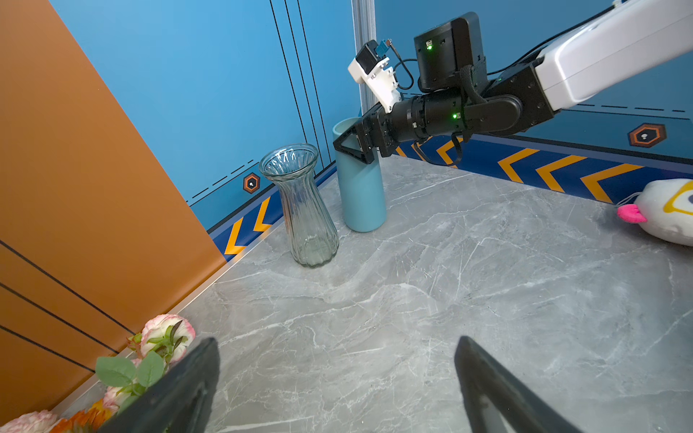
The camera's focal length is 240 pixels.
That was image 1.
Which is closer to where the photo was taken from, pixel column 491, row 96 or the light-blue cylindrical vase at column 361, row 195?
pixel column 491, row 96
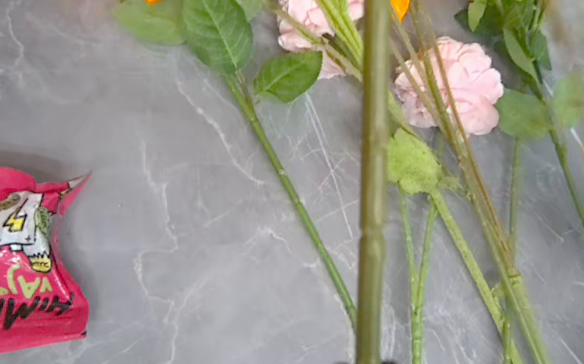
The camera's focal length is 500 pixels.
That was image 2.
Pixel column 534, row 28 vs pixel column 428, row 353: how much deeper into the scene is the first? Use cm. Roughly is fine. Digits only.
6
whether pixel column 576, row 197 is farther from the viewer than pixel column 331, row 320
yep
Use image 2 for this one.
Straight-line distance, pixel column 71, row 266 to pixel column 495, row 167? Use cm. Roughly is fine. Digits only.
29
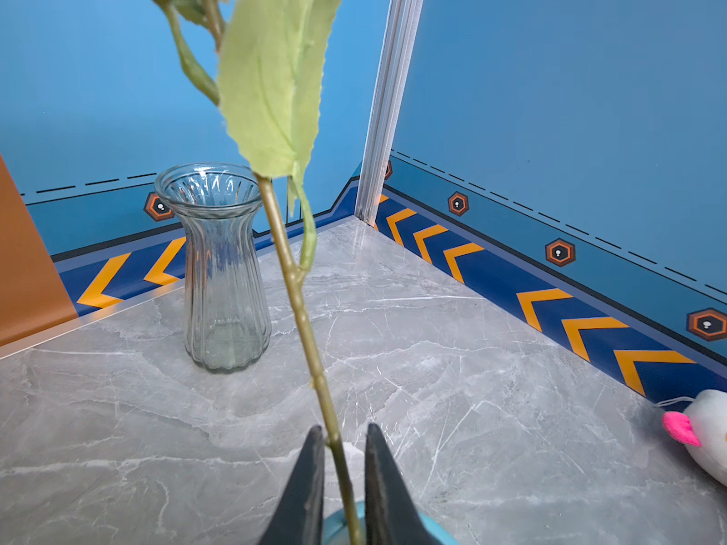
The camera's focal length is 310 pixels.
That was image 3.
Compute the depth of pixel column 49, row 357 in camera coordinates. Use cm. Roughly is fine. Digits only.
34
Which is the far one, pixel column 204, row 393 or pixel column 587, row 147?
pixel column 587, row 147
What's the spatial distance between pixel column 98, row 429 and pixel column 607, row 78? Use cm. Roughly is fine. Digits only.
74
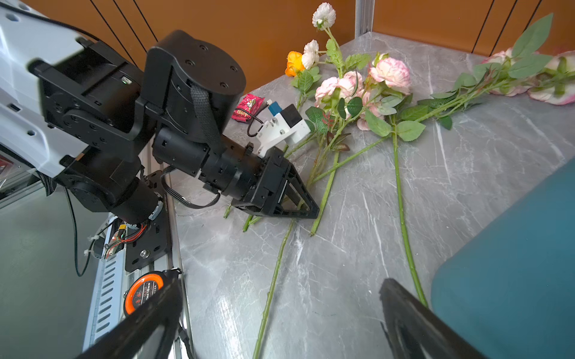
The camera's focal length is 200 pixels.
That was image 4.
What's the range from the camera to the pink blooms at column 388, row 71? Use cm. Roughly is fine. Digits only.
31
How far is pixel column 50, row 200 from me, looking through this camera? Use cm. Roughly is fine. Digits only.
48
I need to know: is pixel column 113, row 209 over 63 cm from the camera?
nope
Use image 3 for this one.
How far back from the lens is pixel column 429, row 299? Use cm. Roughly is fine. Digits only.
55
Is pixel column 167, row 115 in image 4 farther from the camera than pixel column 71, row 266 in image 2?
nope
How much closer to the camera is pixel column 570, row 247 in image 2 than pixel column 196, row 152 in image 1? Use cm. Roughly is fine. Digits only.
9
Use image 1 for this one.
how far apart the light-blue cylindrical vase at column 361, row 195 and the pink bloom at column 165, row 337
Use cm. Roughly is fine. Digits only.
41
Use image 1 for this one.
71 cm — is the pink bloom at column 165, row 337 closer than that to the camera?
yep
